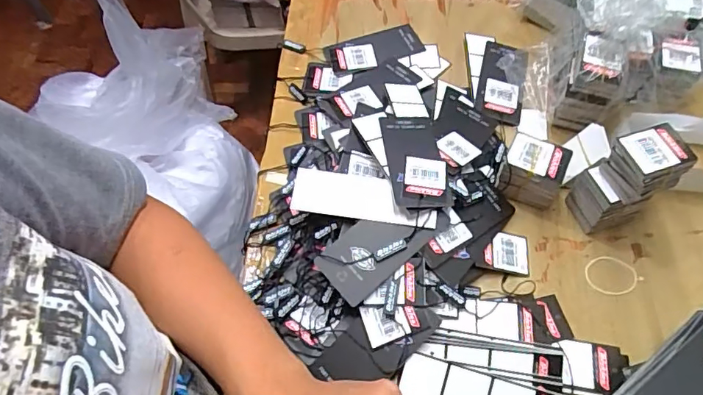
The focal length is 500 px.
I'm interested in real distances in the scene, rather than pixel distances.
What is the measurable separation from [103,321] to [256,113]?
140.2cm

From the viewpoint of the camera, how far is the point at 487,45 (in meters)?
0.557

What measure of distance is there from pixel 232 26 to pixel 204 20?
0.230 ft

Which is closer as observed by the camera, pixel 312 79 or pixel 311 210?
pixel 311 210

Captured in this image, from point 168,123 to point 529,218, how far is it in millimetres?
811

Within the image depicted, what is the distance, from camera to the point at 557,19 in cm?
53.5

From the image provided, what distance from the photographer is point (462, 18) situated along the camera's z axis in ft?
1.888

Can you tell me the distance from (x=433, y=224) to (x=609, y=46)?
0.236m

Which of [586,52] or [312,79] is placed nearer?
[586,52]

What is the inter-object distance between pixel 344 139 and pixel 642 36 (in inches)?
12.29

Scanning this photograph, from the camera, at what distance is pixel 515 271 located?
428 millimetres

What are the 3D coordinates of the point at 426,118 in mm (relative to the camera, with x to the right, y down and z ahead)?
(73, -76, 477)

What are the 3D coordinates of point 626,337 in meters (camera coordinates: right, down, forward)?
(0.221, 0.113, 0.398)

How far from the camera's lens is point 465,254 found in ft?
1.372

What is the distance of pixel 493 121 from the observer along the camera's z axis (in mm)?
501

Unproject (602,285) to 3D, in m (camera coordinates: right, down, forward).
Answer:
(0.215, 0.075, 0.424)

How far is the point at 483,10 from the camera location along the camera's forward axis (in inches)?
23.18

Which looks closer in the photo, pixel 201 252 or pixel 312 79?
pixel 201 252

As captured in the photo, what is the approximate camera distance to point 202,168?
40.12 inches

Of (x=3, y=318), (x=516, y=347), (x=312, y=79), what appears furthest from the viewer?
(x=312, y=79)

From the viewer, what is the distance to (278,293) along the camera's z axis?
42.0 cm

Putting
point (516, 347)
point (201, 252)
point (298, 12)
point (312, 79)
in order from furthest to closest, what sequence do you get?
point (298, 12) → point (312, 79) → point (516, 347) → point (201, 252)

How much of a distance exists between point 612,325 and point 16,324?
0.406 metres
